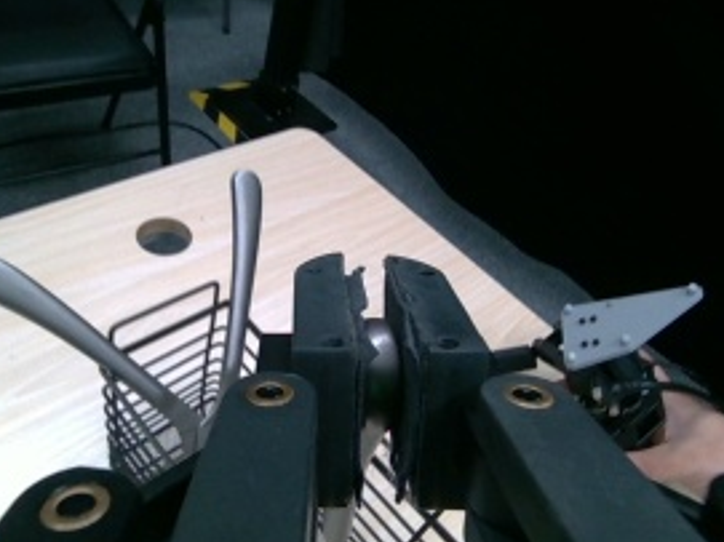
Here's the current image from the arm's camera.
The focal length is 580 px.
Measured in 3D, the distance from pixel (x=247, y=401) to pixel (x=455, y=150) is 1.446 m.
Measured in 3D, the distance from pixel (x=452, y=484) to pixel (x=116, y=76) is 1.155 m.
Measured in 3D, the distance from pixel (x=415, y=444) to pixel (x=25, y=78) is 1.125 m.
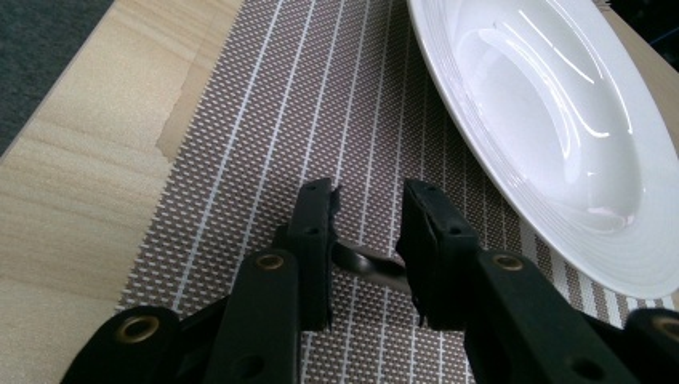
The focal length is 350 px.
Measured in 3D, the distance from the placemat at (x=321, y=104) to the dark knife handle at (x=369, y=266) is 0.069 m.
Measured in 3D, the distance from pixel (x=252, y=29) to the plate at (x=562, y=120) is 0.195 m.
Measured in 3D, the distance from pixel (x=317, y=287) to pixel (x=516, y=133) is 0.159 m.
